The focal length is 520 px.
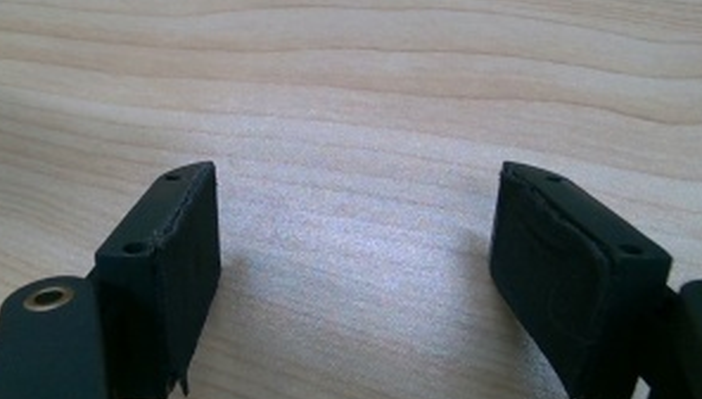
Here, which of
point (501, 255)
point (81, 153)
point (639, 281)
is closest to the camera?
point (639, 281)

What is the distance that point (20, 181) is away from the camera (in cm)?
11.6

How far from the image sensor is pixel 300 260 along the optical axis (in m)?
0.109

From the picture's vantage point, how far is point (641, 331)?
0.069m

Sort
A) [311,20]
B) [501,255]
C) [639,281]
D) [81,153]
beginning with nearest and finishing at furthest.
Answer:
1. [639,281]
2. [501,255]
3. [81,153]
4. [311,20]

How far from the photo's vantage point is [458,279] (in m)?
0.109

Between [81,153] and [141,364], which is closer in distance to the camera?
[141,364]

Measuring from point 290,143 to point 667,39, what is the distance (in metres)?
0.106

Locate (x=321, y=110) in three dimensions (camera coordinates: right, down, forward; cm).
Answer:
(-0.8, -2.2, 12.8)

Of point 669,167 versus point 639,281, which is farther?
point 669,167

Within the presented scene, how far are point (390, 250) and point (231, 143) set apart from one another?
0.046 m

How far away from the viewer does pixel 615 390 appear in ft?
0.240

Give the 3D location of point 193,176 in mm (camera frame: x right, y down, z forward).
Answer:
(-27, -4, 87)

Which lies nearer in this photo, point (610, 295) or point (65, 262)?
point (610, 295)

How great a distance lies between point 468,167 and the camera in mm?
122

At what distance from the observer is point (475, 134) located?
0.413 ft

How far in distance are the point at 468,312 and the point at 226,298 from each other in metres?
0.049

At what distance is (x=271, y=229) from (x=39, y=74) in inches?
3.13

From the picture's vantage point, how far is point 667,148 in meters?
0.126

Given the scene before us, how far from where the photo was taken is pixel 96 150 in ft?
0.395

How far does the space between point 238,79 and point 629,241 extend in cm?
9.8

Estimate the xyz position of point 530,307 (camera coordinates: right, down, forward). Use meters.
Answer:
(0.028, 0.017, 0.084)

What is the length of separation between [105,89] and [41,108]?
1.7 cm
